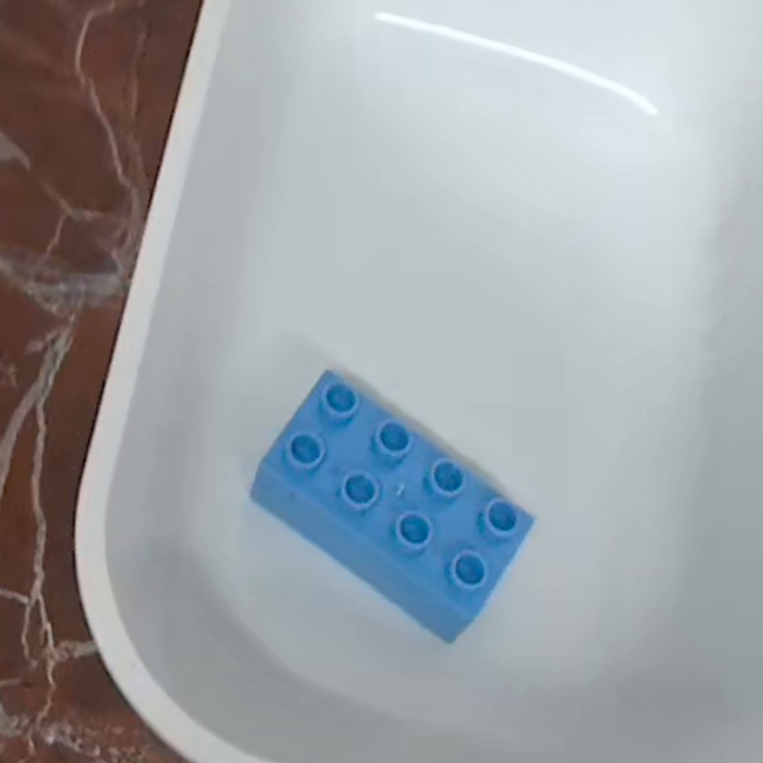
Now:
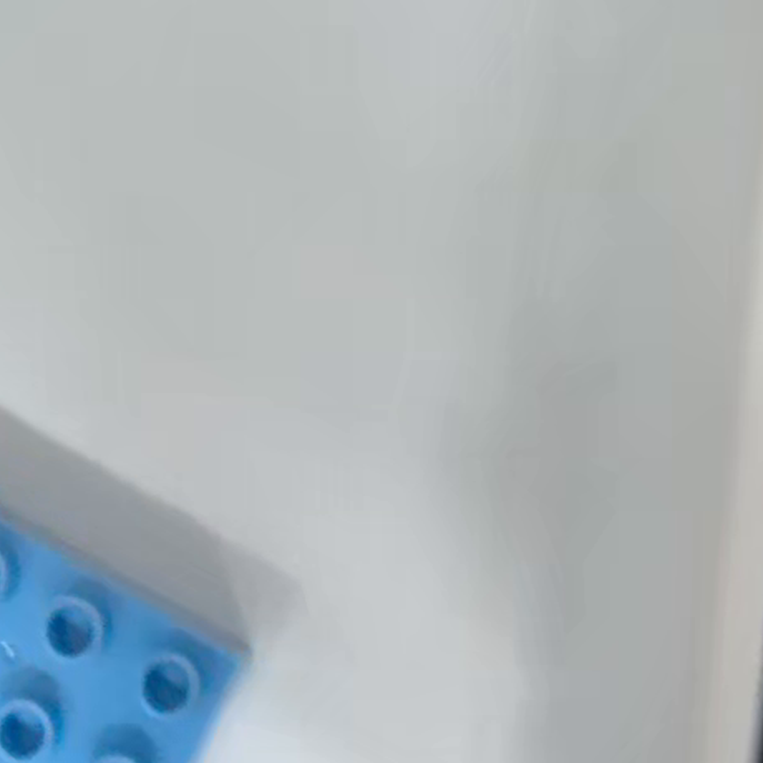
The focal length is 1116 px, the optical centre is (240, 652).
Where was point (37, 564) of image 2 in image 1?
[423, 443]
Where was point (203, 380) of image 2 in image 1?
[489, 391]
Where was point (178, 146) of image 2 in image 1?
[481, 271]
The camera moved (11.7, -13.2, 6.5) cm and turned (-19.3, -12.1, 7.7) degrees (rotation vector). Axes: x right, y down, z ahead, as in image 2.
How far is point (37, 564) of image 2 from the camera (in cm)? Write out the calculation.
In image 1: (423, 443)
Lens distortion: small, but non-square pixels can throw off triangulation
Depth by eye ~ 16.7 cm
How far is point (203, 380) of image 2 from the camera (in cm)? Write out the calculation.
In image 1: (489, 391)
Lens distortion: small, but non-square pixels can throw off triangulation
Depth by eye ~ 18.1 cm
